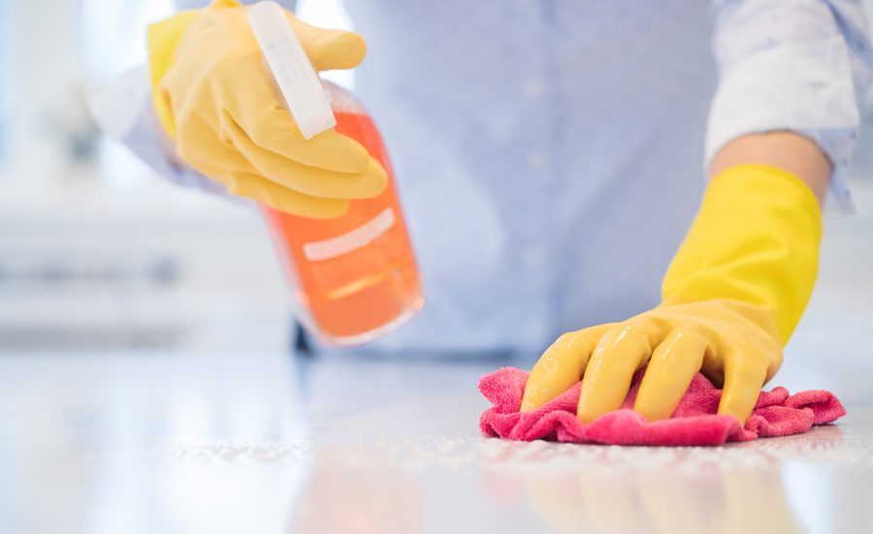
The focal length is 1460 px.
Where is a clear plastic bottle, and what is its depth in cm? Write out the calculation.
Pixel: (350, 252)
Opposite edges: (348, 91), (350, 344)
Size in pixels = sqrt((350 - 348)^2 + (344 - 91)^2) = 253 px
Real size ≈ 18.3 cm
Depth = focal length * real size / size in pixels = 1460 * 18.3 / 253 = 105.6 cm
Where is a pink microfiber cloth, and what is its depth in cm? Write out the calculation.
Pixel: (642, 431)
Opposite edges: (482, 414), (840, 417)
Size in pixels = sqrt((840 - 482)^2 + (417 - 414)^2) = 358 px
Real size ≈ 20.8 cm
Depth = focal length * real size / size in pixels = 1460 * 20.8 / 358 = 84.8 cm
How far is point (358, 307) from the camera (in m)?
1.066
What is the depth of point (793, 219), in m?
1.035
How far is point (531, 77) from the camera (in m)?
1.382
